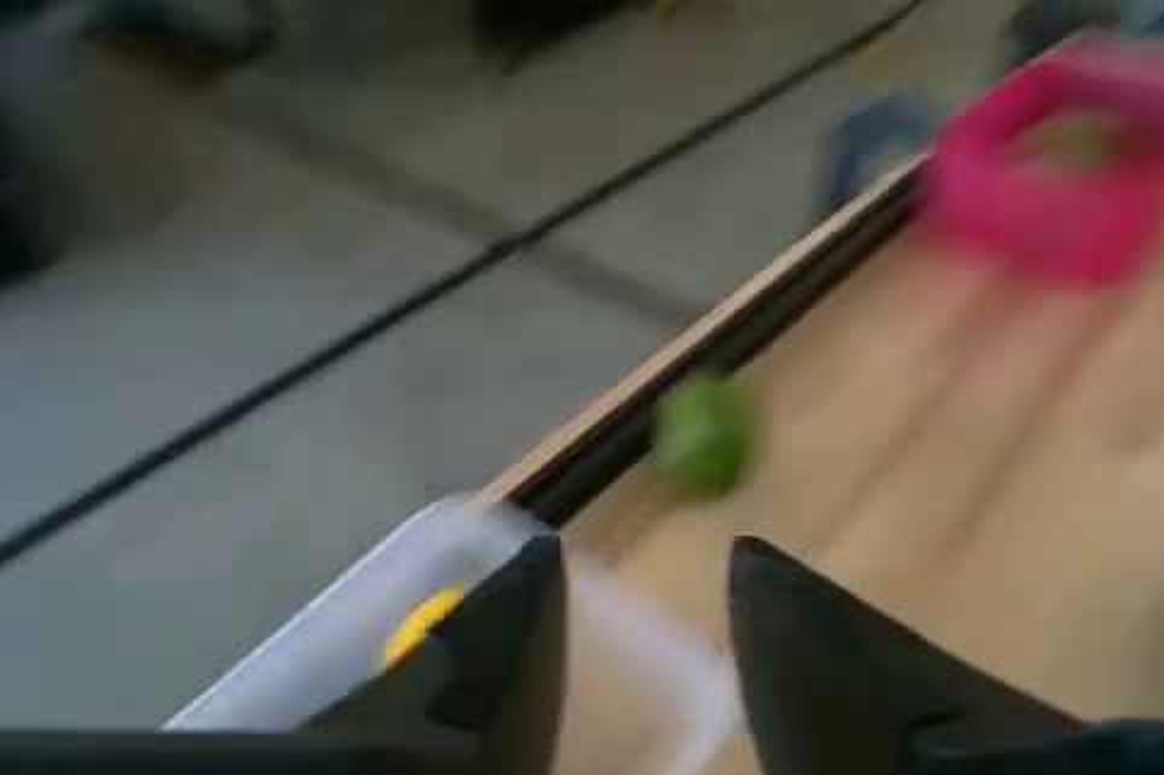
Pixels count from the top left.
Jaw opening for the green fruit at x=706, y=414? 4.3 centimetres
